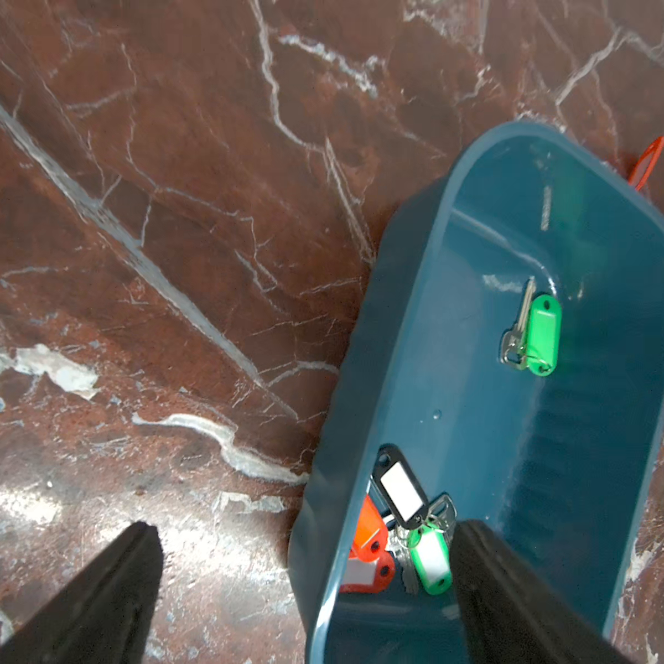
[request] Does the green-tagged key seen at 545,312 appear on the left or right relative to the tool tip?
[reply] Right.
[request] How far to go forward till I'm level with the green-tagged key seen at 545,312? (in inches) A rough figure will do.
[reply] 6 in.
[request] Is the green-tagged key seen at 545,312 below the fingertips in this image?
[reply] No.
